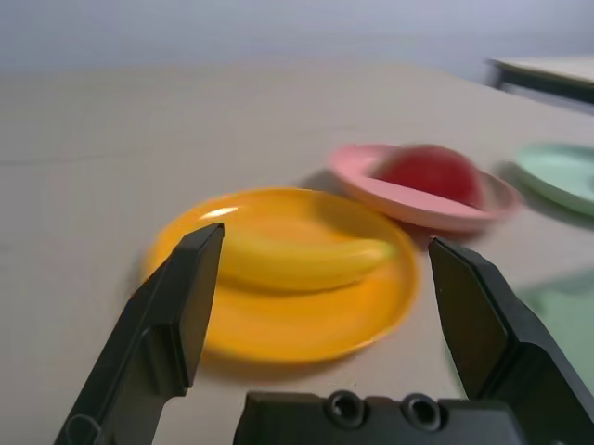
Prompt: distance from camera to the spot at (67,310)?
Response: about 23.9 centimeters

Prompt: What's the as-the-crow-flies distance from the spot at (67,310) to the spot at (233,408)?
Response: about 13.3 centimeters

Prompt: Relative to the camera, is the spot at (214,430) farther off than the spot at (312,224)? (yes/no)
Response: no

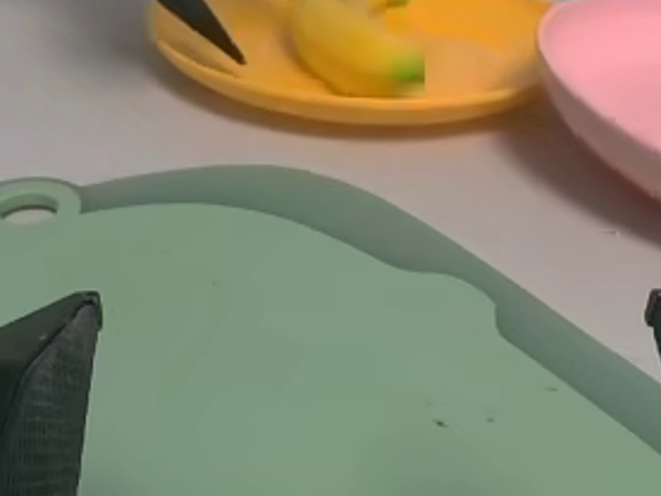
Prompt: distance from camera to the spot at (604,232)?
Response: about 31.5 centimeters

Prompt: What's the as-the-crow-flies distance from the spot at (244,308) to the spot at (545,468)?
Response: about 9.6 centimeters

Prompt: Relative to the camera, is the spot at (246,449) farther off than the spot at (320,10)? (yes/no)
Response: no

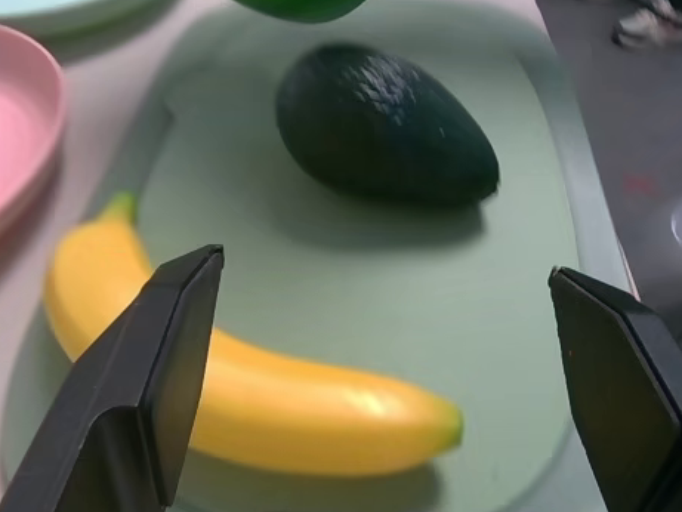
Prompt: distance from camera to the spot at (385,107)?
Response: about 21.4 centimeters

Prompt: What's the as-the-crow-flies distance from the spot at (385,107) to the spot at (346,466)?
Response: about 12.6 centimeters

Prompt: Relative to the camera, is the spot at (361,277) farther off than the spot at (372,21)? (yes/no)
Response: no

